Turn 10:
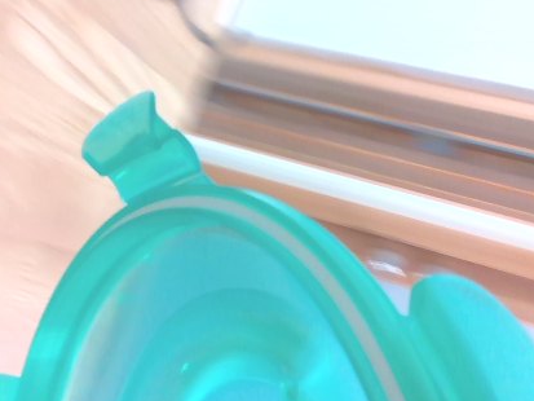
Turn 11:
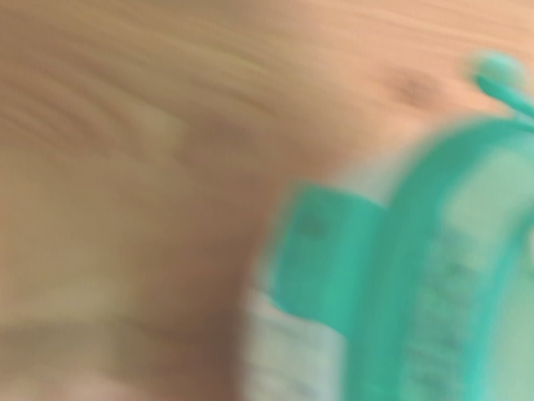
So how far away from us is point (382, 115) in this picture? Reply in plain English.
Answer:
Point (382, 115) sits 33.3cm from the camera.
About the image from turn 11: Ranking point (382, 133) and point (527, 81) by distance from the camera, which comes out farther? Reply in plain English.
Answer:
Comparing how far point (382, 133) and point (527, 81) are from the camera, the farther is point (527, 81).
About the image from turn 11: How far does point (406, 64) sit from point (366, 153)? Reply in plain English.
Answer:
The actual distance between point (366, 153) and point (406, 64) is close to 4.9cm.
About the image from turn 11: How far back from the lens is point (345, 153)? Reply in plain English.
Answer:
The camera is separated from point (345, 153) by 31.8cm.
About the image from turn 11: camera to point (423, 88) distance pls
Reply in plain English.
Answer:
The z-distance from the camera to point (423, 88) is 35.2cm.
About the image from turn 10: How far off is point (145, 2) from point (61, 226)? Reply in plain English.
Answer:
The actual distance between point (61, 226) and point (145, 2) is close to 18.2cm.
